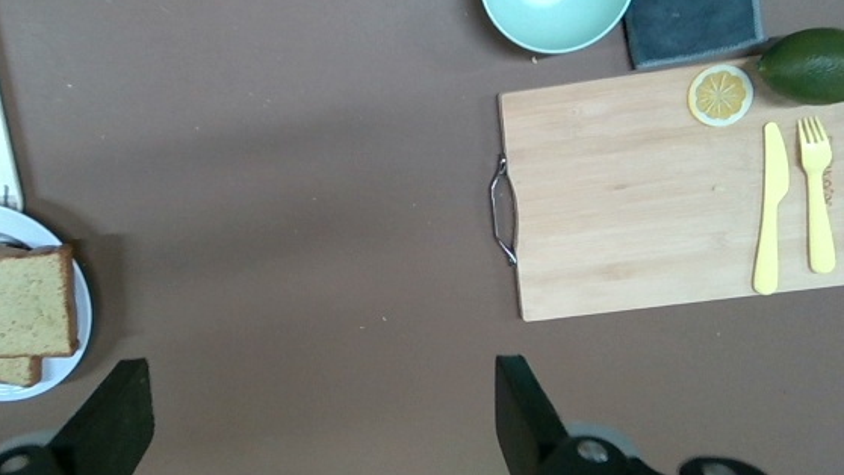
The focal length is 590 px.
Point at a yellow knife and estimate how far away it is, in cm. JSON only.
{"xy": [775, 152], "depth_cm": 55.5}
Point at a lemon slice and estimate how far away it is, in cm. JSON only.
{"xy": [720, 91], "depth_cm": 54.4}
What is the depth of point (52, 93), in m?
0.585
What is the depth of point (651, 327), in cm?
60.3
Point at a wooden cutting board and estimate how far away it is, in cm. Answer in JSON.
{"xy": [637, 197], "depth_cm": 57.1}
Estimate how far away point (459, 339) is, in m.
0.617
